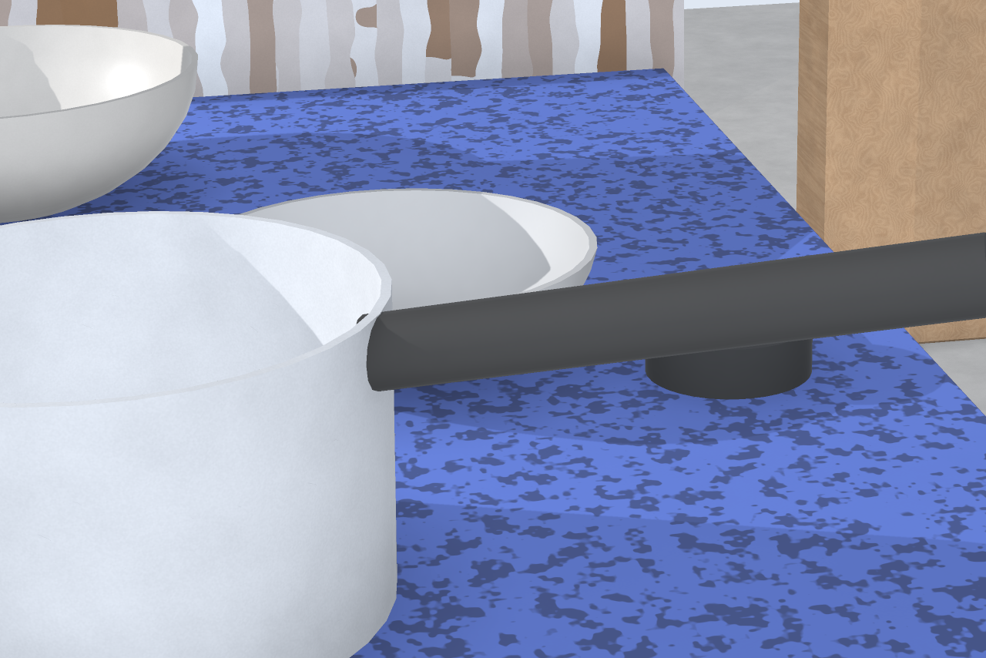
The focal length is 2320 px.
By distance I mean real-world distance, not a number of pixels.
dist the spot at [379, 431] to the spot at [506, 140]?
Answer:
53.9 cm
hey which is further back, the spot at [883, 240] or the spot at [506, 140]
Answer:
The spot at [883, 240]
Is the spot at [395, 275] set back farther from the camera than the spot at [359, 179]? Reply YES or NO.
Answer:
NO
